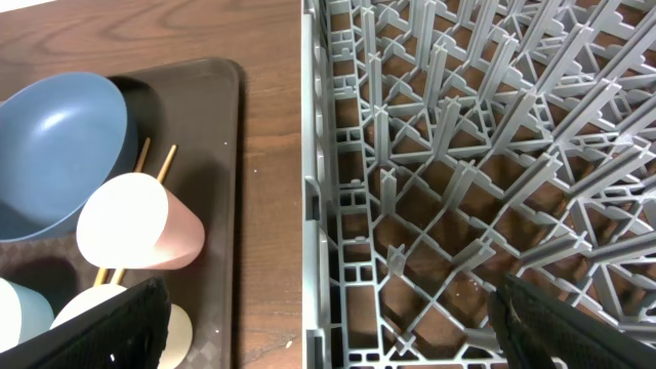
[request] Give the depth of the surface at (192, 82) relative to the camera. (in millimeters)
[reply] 412 millimeters
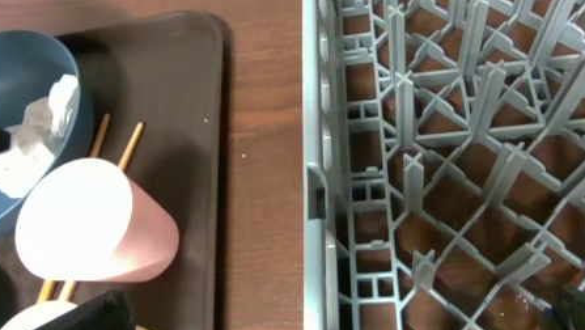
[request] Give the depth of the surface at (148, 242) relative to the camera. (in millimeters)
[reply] 289 millimeters
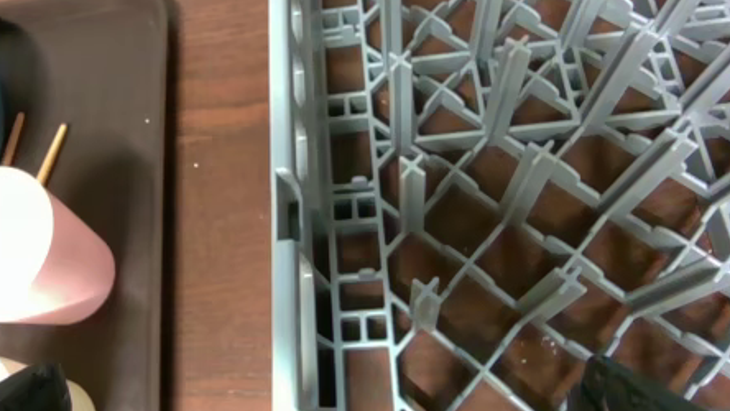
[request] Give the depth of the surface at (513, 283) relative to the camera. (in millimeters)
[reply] 293 millimeters
